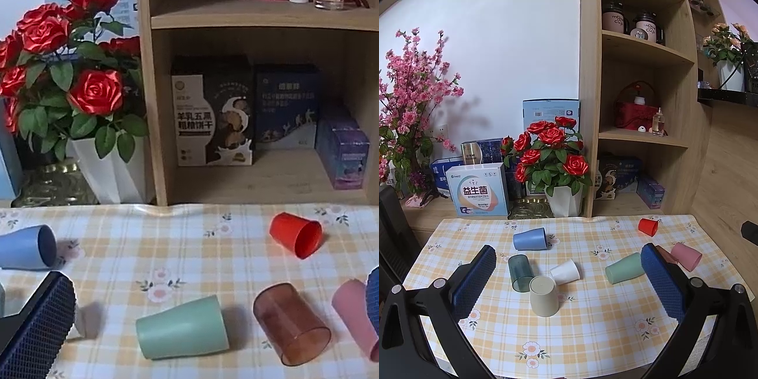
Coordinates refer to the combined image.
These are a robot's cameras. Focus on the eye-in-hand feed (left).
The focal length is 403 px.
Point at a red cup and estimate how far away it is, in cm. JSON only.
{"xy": [297, 235], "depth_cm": 60.6}
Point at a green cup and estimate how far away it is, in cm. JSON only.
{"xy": [183, 327], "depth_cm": 45.2}
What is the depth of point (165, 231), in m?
0.696
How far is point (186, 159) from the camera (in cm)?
93.1
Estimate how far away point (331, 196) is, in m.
0.830
